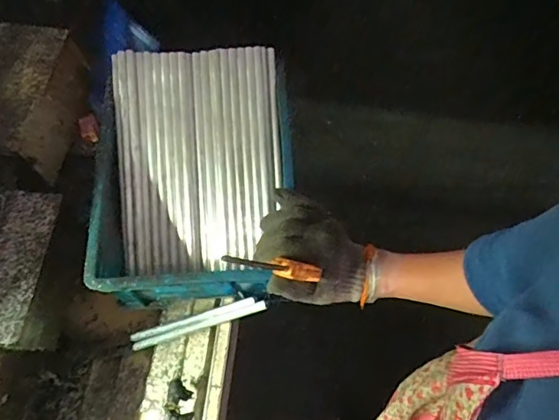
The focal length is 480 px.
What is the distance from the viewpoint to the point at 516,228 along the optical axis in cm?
44.0

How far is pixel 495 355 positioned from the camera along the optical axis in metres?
0.291

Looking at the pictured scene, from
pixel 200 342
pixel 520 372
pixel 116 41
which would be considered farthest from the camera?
pixel 116 41

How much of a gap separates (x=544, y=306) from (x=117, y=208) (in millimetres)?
525

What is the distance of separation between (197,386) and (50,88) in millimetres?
511

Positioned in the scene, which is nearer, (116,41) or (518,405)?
(518,405)

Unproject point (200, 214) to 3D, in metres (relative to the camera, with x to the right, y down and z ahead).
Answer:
(-0.111, 0.007, 0.666)

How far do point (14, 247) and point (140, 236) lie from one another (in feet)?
0.500

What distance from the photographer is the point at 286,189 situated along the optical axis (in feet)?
1.921

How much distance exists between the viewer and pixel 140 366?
2.433 feet

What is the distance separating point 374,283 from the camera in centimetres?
55.7

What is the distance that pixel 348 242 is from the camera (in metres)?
0.578

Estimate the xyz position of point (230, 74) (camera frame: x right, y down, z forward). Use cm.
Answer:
(-7.0, -19.0, 67.1)

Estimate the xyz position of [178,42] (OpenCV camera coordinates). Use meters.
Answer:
(-0.308, -0.511, 1.455)

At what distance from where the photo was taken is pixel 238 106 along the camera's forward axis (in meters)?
0.671

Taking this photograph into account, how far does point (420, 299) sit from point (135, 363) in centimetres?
45.5

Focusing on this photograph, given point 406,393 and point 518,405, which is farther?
point 406,393

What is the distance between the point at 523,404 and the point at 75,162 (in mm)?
768

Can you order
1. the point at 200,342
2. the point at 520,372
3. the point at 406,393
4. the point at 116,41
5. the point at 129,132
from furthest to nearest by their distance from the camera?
the point at 116,41 → the point at 200,342 → the point at 129,132 → the point at 406,393 → the point at 520,372

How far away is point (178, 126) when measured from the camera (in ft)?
2.214

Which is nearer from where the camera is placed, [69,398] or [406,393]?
[406,393]

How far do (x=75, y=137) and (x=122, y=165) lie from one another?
0.751 ft

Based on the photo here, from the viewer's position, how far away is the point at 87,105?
86.1 centimetres
